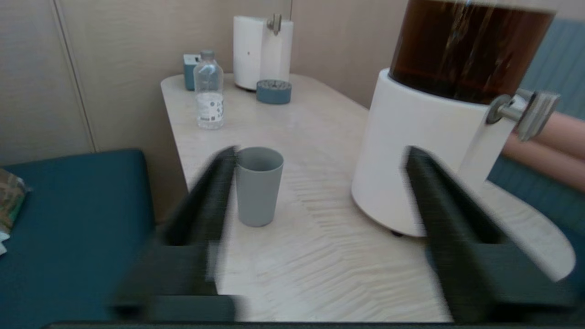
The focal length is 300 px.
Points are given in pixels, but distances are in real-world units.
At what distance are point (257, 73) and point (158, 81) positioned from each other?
1.431 feet

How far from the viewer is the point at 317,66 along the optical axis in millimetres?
1466

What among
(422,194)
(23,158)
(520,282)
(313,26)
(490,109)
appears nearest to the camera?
(520,282)

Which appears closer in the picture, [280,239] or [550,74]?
[280,239]

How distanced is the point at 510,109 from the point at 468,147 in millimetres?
65

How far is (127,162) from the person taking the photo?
1129 mm

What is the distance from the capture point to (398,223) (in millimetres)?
474

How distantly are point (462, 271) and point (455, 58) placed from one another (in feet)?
1.206

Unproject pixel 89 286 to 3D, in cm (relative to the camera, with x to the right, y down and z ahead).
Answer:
(-46.8, 27.2, 67.8)

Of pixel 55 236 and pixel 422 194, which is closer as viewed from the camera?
pixel 422 194

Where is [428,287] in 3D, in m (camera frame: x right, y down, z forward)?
(0.187, 0.166, 0.413)

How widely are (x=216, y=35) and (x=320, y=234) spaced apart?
1022mm

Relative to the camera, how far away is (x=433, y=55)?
381 millimetres

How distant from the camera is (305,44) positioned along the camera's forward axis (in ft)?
4.512

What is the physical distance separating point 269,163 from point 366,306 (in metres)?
0.245

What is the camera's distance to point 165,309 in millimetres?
63

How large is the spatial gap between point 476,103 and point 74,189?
44.40 inches

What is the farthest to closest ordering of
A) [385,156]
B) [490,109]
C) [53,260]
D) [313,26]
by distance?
[313,26] → [53,260] → [385,156] → [490,109]

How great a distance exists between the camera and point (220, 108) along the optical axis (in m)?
0.761

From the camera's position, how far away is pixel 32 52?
95.4 cm

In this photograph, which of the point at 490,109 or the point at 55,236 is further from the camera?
the point at 55,236

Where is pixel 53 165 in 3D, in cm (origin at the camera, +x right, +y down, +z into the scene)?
(-86.7, -1.0, 106.8)

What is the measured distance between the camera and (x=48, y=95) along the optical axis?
1038 mm
